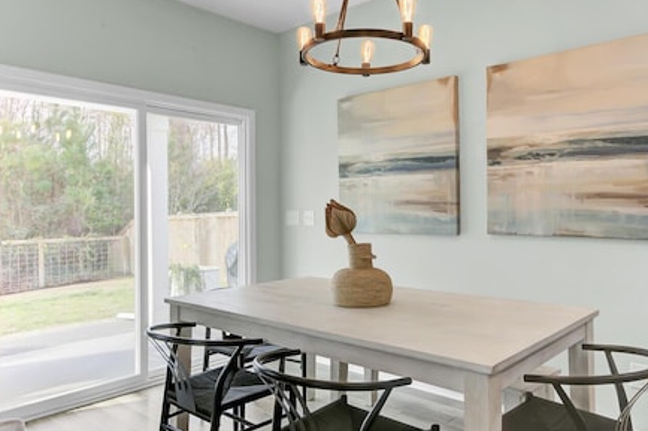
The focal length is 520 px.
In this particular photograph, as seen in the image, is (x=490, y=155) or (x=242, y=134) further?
(x=242, y=134)

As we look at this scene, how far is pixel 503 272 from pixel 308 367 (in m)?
1.31

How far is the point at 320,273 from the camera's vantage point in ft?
13.5

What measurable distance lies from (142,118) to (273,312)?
2.08m

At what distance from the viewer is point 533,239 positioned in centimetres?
282

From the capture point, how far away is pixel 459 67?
123 inches

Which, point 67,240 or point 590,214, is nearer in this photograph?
point 590,214

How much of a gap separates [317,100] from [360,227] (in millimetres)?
1111

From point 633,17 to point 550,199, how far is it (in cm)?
99

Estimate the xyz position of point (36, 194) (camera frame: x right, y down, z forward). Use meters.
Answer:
(-1.68, -0.13, 3.23)

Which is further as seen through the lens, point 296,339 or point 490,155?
point 490,155

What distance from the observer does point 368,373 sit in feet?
9.57

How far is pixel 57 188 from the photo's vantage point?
331cm

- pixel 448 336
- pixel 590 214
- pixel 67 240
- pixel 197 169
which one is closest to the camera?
pixel 448 336

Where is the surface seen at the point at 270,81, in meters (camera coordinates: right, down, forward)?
(-0.44, -1.13, 4.38)

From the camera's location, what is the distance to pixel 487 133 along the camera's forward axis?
295 cm

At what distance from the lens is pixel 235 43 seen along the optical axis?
13.5 feet

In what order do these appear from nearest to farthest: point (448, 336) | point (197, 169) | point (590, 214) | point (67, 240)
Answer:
point (448, 336) → point (590, 214) → point (67, 240) → point (197, 169)

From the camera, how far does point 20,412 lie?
3.11 m

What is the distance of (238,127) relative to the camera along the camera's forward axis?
4.24 m

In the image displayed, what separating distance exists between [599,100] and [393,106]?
1.37 m

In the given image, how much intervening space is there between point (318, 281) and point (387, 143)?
115 cm

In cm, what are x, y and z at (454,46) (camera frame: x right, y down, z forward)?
(82, -106, 315)
